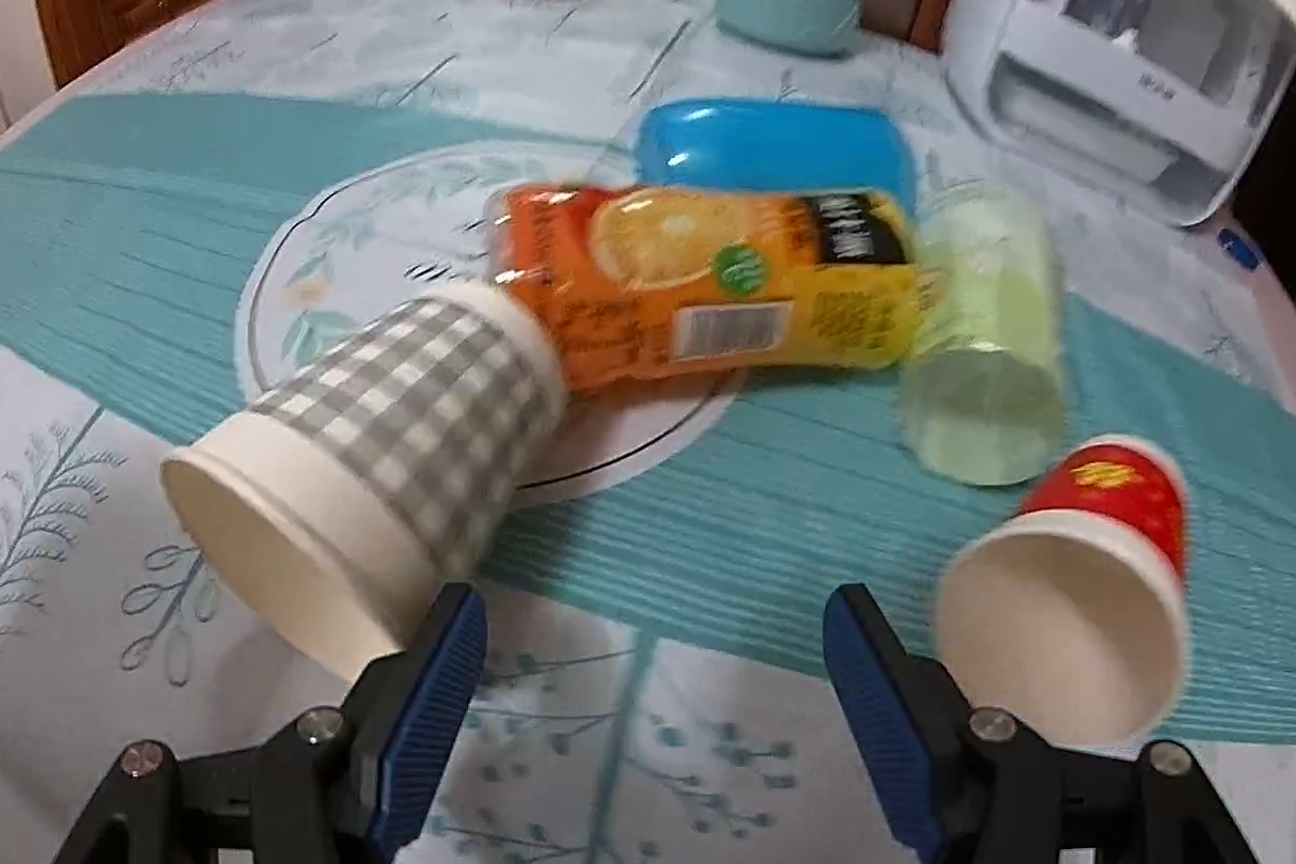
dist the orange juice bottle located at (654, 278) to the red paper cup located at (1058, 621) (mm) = 141
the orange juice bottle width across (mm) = 51
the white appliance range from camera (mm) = 294
